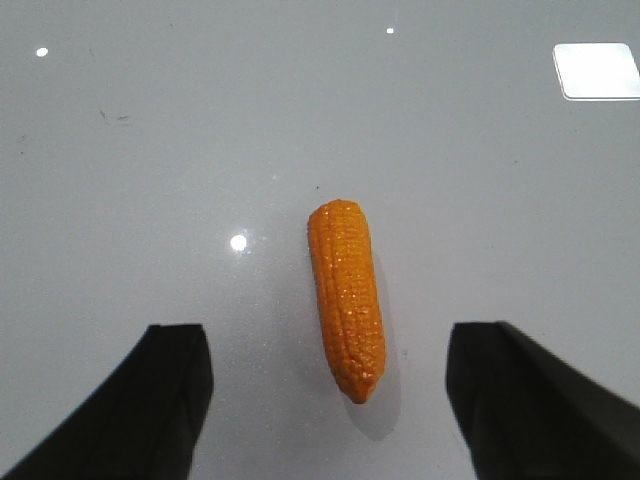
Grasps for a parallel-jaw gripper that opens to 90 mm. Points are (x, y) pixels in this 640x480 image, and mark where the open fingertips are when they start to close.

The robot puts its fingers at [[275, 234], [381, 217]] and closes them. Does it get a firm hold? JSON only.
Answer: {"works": false, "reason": "off_balance"}

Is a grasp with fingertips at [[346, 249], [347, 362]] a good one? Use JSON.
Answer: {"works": false, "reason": "too_narrow"}

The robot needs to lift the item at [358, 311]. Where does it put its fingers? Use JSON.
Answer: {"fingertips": [[302, 307], [392, 299]]}

